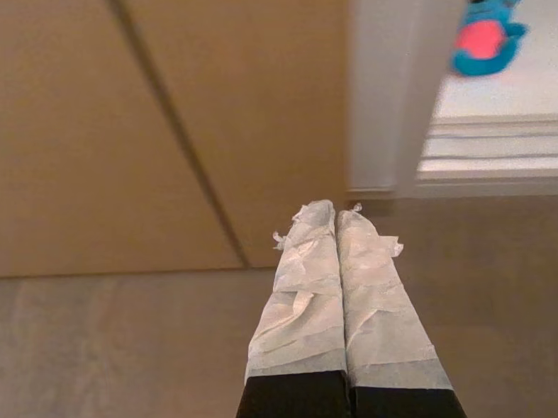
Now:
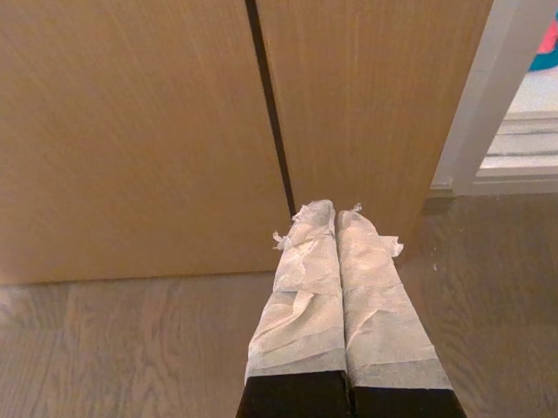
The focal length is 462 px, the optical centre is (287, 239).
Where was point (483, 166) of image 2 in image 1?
[422, 168]
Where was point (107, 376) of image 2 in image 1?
[51, 370]
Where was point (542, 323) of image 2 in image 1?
[478, 324]
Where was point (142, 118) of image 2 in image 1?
[48, 116]
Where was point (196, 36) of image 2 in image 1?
[77, 38]
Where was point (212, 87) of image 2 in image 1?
[106, 87]
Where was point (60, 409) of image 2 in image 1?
[4, 402]
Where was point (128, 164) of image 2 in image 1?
[46, 160]
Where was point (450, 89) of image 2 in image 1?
[337, 91]
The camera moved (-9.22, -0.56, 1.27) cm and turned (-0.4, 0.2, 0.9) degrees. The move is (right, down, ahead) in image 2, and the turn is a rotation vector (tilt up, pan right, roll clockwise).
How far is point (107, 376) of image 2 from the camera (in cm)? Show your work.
In image 1: (51, 370)
Lens distortion: small
Without the rotation = (51, 370) rotated by (0.4, -0.2, -0.9) degrees = (51, 370)
Disparity in x = 51 - 107 = -56 px
Pixels from centre = 51 - 287 = -236 px
Depth = (focal length × move right - pixels from centre × move ahead) / disparity = (462 × (-9.22) - (-236) × 1.27) / (-56) = (-4259.64 - (-299.72)) / (-56) = -3959.92 / (-56) = 70.7 cm
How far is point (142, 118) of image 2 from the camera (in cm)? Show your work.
In image 1: (48, 116)
Lens distortion: small
Without the rotation = (48, 116) rotated by (0.4, -0.2, -0.9) degrees = (44, 116)
Disparity in x = 44 - 142 = -98 px
Pixels from centre = 44 - 287 = -243 px
Depth = (focal length × move right - pixels from centre × move ahead) / disparity = (462 × (-9.22) - (-243) × 1.27) / (-98) = (-4259.64 - (-308.61)) / (-98) = -3951.03 / (-98) = 40.3 cm
